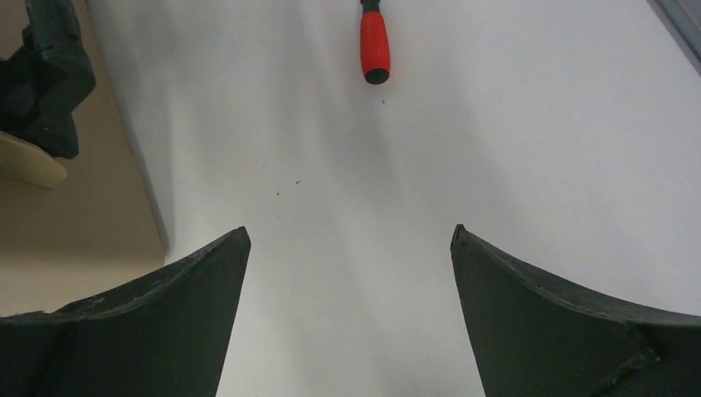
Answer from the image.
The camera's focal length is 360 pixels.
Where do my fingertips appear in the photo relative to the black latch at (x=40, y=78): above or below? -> Below.
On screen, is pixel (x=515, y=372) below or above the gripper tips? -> Below.
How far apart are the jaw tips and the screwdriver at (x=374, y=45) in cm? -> 17cm.
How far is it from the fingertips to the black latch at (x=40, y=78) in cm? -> 15cm.
